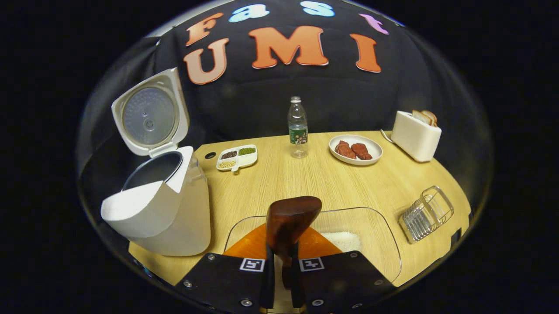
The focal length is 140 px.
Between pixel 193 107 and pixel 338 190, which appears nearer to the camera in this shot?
pixel 338 190

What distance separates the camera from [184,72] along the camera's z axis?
0.489 metres

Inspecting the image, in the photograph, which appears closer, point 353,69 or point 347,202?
point 347,202

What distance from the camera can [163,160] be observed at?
281 millimetres

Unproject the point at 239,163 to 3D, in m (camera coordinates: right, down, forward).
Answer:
(-0.149, 0.016, 0.480)

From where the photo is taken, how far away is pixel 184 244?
13.7cm

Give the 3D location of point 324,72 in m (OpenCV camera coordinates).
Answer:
(0.203, -0.463, 0.508)

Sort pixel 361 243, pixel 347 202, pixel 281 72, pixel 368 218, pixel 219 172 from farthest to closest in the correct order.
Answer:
pixel 281 72, pixel 219 172, pixel 347 202, pixel 368 218, pixel 361 243

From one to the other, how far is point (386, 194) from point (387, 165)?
15.6 centimetres

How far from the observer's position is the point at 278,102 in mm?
625

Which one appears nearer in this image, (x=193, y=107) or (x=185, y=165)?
(x=185, y=165)

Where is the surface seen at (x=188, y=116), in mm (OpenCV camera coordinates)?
(-236, -125, 284)

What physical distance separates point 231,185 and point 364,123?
72.4cm

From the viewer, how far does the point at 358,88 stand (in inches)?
21.06

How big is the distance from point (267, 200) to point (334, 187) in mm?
175

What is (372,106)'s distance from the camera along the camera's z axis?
57.8 centimetres

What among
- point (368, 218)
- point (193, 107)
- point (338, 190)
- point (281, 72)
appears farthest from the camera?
point (193, 107)

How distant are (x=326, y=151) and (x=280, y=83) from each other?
1.350ft

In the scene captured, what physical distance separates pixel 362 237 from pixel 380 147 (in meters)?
0.389

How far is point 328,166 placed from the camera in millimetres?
421

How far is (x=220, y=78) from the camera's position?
0.547m

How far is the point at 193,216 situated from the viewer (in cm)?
18.9

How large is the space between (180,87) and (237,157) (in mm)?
355
